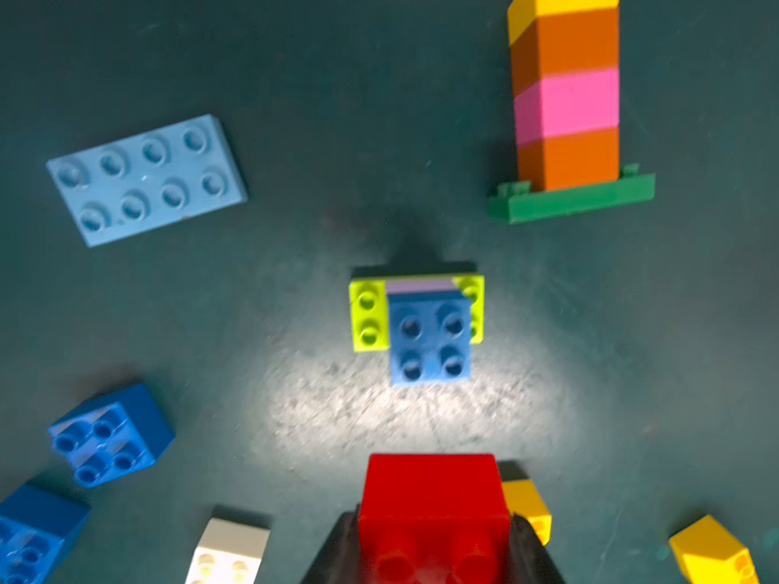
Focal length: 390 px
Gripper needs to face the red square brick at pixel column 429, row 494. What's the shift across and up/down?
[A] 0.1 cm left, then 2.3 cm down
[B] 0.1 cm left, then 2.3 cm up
B

